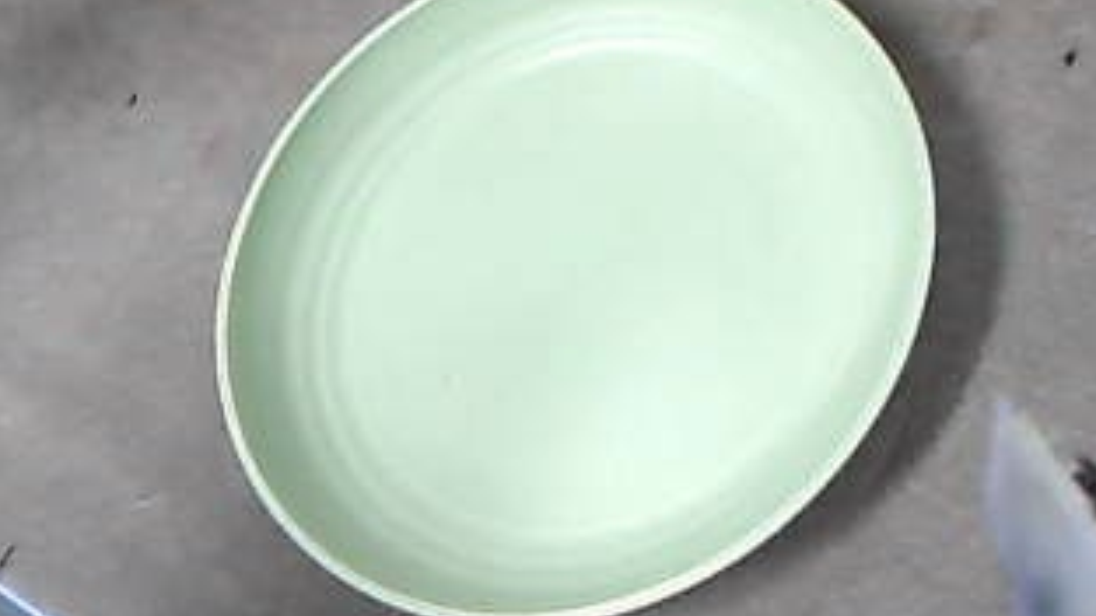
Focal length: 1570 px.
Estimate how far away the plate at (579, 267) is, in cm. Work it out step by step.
True size ≈ 19.8 cm
Edge pixels: (304, 552), (849, 8)
Size in the image = √((849 − 304)² + (552 − 8)²) = 770 px
Depth = focal length × true size / size in the image = 1570 × 19.8 / 770 = 40.4 cm
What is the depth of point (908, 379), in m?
0.384
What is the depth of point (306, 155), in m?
0.465
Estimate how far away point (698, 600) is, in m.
0.380
